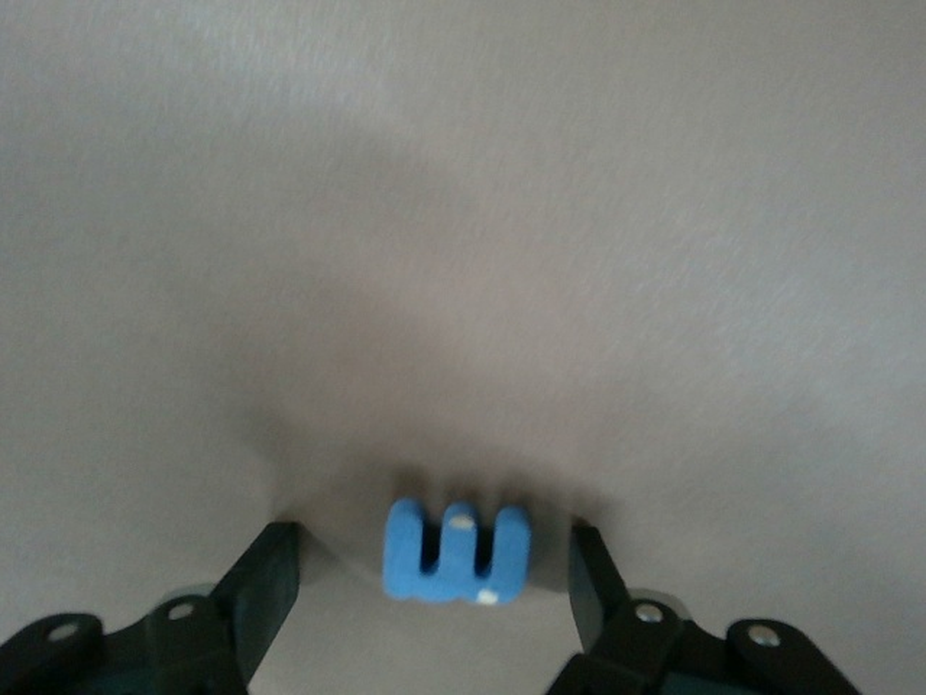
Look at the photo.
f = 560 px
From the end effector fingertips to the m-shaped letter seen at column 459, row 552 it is 3.0 cm.
